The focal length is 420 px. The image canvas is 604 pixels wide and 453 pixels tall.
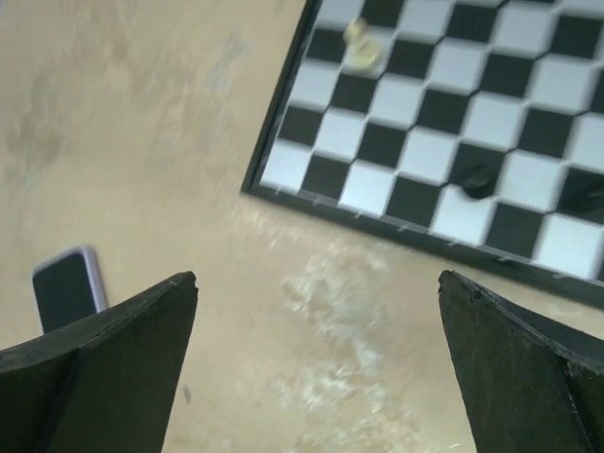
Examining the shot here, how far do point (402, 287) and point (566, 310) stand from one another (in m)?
0.113

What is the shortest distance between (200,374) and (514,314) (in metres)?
0.326

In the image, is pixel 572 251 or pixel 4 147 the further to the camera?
pixel 4 147

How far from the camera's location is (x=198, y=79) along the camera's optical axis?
415 millimetres

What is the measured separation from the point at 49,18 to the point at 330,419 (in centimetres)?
53.2

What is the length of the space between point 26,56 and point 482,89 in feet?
1.663

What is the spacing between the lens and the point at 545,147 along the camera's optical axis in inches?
11.10

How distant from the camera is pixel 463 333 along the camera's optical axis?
0.120 meters

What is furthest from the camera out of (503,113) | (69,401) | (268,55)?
(268,55)

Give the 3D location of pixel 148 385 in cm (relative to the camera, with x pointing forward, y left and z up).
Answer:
(11.0, 4.0, -4.1)

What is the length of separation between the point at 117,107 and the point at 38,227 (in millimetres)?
155

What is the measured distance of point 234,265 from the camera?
37.4 cm

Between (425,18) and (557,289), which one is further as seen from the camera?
(425,18)

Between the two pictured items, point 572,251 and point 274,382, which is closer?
point 572,251

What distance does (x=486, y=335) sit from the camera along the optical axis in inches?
4.03

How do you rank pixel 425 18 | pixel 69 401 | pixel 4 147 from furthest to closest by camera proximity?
pixel 4 147 > pixel 425 18 > pixel 69 401

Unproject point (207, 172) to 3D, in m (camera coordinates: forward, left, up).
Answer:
(0.396, 0.087, 0.050)

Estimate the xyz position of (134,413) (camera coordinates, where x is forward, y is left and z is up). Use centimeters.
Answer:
(10.3, 4.0, -4.5)

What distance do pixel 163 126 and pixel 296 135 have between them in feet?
0.503

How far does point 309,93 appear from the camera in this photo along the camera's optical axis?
34.9 cm

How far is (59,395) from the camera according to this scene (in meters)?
0.074

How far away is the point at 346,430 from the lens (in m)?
0.323

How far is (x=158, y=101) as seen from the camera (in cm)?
42.7
